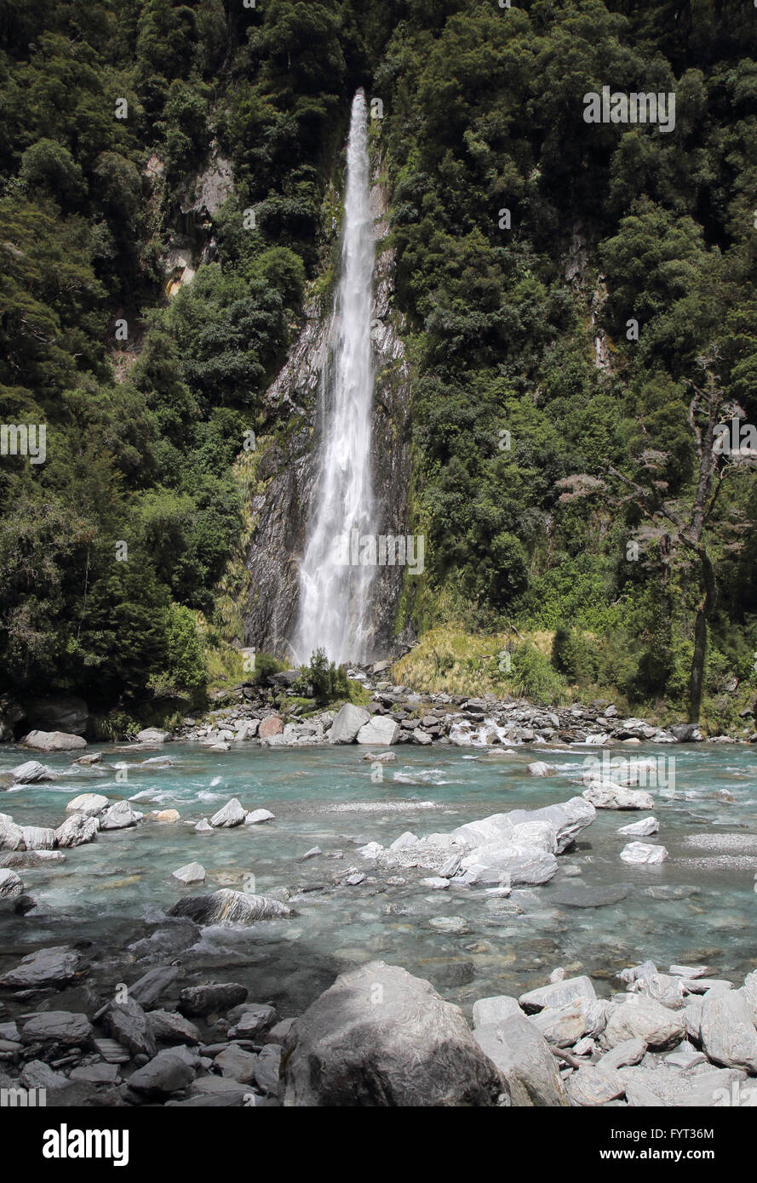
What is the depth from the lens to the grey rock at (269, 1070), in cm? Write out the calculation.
Edge pixels: (269, 1044), (266, 1095)
Actual size parallel to the image plane ~ 27.6 cm
Apparent size = sqrt((269 - 266)**2 + (1095 - 1044)**2) = 51 px
Focal length ~ 690 px
Distance = focal length * actual size / apparent size = 690 * 27.6 / 51 = 373.4 cm
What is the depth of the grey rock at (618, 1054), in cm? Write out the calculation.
Edge pixels: (598, 1061), (647, 1049)
Actual size parallel to the image plane ~ 28.2 cm
Apparent size = sqrt((647 - 598)**2 + (1061 - 1049)**2) = 50 px
Distance = focal length * actual size / apparent size = 690 * 28.2 / 50 = 389.2 cm
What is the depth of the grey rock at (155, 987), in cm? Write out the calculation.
Edge pixels: (136, 1002), (176, 965)
Actual size parallel to the image plane ~ 38.2 cm
Apparent size = sqrt((176 - 136)**2 + (1002 - 965)**2) = 54 px
Distance = focal length * actual size / apparent size = 690 * 38.2 / 54 = 488.1 cm
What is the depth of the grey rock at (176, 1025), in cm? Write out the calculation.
Edge pixels: (147, 1024), (200, 1033)
Actual size parallel to the image plane ~ 32.4 cm
Apparent size = sqrt((200 - 147)**2 + (1033 - 1024)**2) = 54 px
Distance = focal length * actual size / apparent size = 690 * 32.4 / 54 = 414.0 cm
